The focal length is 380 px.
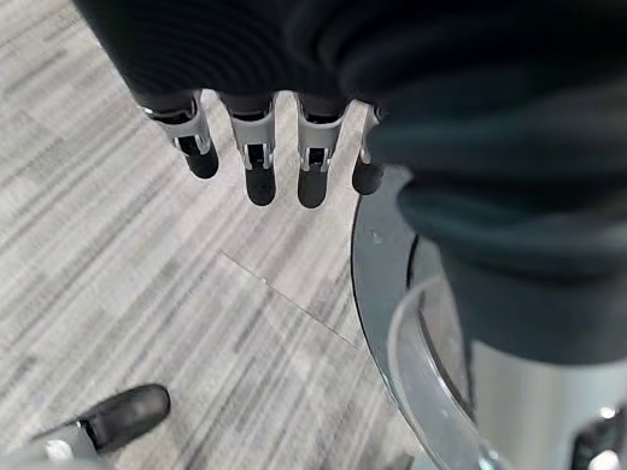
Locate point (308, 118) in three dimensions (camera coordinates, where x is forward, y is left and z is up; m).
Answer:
(0.128, 0.002, 0.039)

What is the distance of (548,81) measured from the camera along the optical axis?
0.163 feet

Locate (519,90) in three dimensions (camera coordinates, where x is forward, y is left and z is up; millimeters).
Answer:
(52, -27, 19)

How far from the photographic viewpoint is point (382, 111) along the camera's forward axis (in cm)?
7.0

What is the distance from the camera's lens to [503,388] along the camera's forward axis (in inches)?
3.05

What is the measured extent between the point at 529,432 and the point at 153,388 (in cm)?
50.8

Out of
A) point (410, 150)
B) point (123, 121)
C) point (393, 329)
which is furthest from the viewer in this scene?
point (123, 121)

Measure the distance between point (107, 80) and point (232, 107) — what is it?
2.046 ft

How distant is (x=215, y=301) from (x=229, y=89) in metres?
0.515

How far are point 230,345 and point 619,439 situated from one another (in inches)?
20.81

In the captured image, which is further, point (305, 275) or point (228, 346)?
point (305, 275)

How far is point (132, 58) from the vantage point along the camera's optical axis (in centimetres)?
7.9

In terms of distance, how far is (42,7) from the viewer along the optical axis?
61.3 centimetres

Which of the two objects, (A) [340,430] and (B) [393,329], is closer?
(B) [393,329]

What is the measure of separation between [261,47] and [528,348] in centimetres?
7.6

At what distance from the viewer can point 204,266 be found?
1.898 ft

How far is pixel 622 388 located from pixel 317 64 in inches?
3.20

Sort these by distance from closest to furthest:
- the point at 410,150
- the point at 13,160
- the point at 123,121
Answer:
the point at 410,150, the point at 13,160, the point at 123,121

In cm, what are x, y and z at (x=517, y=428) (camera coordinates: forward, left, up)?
(7.9, -4.2, -4.0)

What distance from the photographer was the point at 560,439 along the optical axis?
0.075 metres

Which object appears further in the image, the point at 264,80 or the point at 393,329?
the point at 393,329

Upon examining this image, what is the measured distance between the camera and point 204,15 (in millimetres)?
68

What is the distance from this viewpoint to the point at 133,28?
0.071 m
